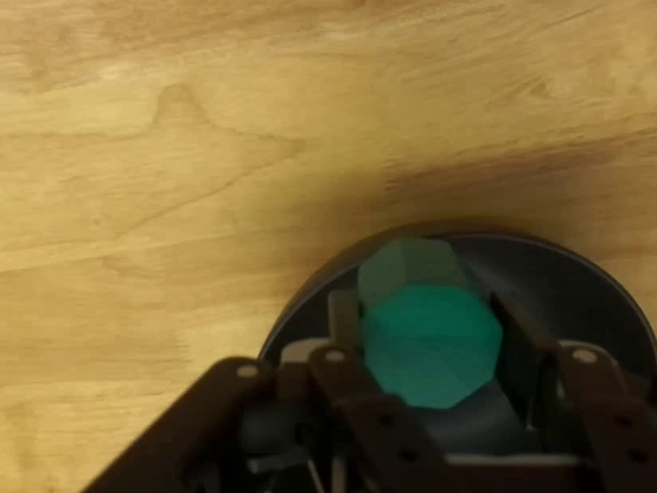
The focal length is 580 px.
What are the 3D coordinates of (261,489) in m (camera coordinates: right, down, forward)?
(-0.014, 0.050, 0.118)

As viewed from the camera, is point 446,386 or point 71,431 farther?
point 71,431

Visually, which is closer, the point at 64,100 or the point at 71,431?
the point at 64,100

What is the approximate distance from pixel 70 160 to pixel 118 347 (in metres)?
0.101

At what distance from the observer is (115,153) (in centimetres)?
26.3

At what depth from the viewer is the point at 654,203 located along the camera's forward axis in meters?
0.277

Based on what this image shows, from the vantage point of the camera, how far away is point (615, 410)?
0.100 m

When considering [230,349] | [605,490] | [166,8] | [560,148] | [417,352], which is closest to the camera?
[605,490]

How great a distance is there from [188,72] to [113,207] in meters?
0.073

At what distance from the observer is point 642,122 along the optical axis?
0.262 m

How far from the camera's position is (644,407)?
0.101m

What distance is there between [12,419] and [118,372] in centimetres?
7.2

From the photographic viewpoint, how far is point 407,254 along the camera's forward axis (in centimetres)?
17.5

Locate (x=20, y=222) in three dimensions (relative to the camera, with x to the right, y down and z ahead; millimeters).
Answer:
(-147, -12, 275)

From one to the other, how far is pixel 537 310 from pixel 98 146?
0.217 metres

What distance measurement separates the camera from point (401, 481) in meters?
0.081

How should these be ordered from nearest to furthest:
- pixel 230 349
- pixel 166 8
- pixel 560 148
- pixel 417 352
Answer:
pixel 417 352 < pixel 166 8 < pixel 560 148 < pixel 230 349

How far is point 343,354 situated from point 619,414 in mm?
53

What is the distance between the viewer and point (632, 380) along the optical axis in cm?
12.8

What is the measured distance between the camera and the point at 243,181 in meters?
0.269

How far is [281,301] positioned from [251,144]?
81mm

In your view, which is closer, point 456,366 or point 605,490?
point 605,490

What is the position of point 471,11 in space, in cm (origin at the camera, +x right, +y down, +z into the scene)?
(5.8, -9.6, 24.3)
